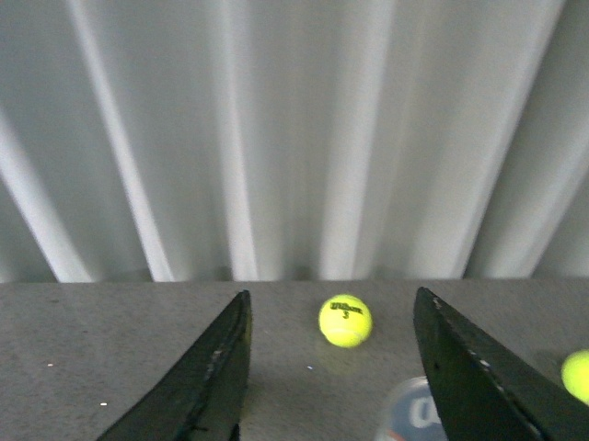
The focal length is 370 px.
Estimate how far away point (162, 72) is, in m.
0.42
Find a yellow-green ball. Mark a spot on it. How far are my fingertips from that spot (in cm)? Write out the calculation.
Where the fingertips would meet: at (326, 303), depth ≈ 10.2 cm
Yellow-green ball: at (344, 316), depth ≈ 47.4 cm
Forward = object depth - fingertip depth = 47.4 - 10.2 = 37.2 cm
Right of the fingertips ≈ 5.6 cm
Down from the fingertips ≈ 9.6 cm
Total distance = sqrt(forward^2 + right^2 + down^2) = sqrt(37.2^2 + 5.6^2 + 9.6^2) = 38.8 cm
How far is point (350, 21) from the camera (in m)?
0.39
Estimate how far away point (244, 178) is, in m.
0.48
